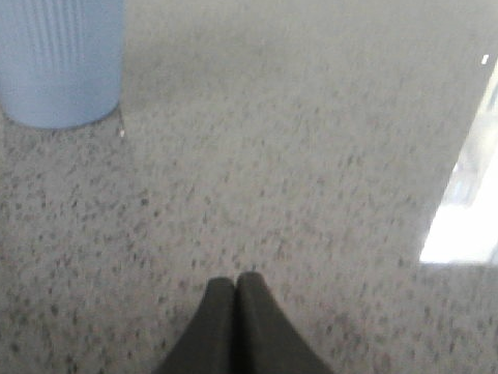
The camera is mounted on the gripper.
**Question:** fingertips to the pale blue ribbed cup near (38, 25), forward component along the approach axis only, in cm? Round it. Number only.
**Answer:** 12

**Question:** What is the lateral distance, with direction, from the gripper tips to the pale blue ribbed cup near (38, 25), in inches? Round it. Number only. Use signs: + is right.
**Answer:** -3

